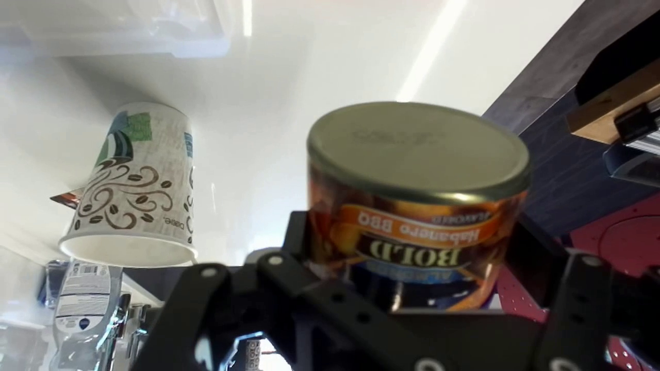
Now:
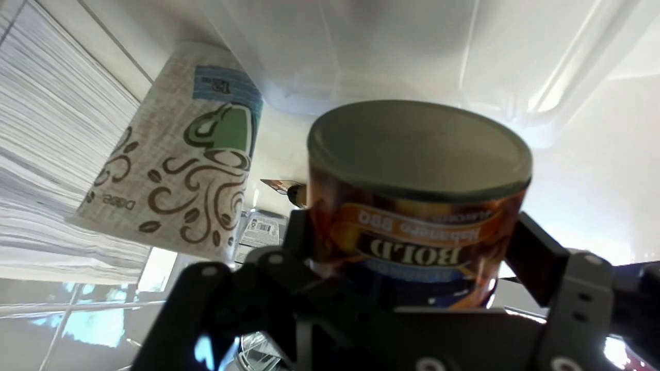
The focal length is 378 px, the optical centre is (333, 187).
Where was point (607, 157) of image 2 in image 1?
[294, 66]
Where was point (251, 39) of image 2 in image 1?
out of view
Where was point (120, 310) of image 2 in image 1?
out of view
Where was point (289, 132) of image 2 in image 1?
[27, 107]
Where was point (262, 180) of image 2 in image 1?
[50, 197]
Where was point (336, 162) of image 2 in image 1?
moved
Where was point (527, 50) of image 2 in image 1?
out of view
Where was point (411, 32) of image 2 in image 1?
out of view
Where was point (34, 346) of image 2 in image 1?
out of view
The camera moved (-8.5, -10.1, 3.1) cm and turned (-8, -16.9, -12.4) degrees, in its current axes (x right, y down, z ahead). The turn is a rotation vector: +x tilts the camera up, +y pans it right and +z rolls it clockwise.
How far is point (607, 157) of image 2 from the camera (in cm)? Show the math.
In image 1: (294, 66)
Lens distortion: small
With the camera's turn undone = (294, 66) rotated by (8, 16.9, 12.4) degrees = (442, 7)
Parallax in x = 442 − 607 = -165 px
Pixels from centre = 442 − 333 = 109 px
Depth = (focal length × move right − pixels from centre × move ahead) ÷ parallax = (378 × (-8.5) − 109 × 3.1) ÷ (-165) = (-3213 − 337.9) ÷ (-165) = -3550.9 ÷ (-165) = 21.5 cm
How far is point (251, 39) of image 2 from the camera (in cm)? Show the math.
In image 1: out of view, so can't triangulate
Depth by eye ≈ 19.2 cm
